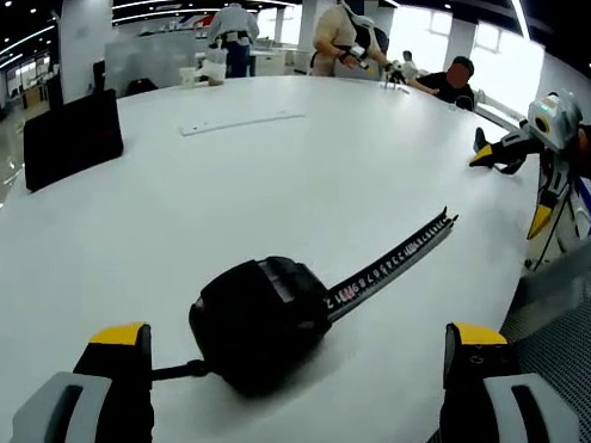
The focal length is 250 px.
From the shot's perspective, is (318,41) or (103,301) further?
(318,41)

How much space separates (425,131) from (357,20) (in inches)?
40.14

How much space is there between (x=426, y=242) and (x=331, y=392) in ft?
0.67

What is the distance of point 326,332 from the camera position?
0.589 ft

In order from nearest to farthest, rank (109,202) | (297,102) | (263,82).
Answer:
(109,202) < (297,102) < (263,82)

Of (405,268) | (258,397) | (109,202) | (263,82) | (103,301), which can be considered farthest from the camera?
(263,82)

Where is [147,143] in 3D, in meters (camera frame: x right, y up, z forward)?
(-0.303, 0.153, 0.433)

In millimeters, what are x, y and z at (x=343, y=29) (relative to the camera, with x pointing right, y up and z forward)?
(274, 1147, 1171)

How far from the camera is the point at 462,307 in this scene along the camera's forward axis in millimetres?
216

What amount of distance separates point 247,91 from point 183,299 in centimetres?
81.1

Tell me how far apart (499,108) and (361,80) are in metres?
4.18

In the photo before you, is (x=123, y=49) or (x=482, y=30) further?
(x=482, y=30)

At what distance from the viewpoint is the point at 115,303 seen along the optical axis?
18.3 centimetres

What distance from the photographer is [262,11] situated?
16.096 ft

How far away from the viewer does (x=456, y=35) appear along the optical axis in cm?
334.9

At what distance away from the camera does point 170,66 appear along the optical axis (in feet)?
3.01

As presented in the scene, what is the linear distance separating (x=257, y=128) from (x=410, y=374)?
51.8 centimetres

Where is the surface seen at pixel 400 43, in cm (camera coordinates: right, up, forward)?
(239.1, 409.5, 439.4)

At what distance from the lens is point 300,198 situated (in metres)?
0.33

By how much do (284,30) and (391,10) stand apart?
2.69m

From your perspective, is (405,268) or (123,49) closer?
(405,268)

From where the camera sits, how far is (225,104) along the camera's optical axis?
2.164ft

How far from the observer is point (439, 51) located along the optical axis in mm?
3804
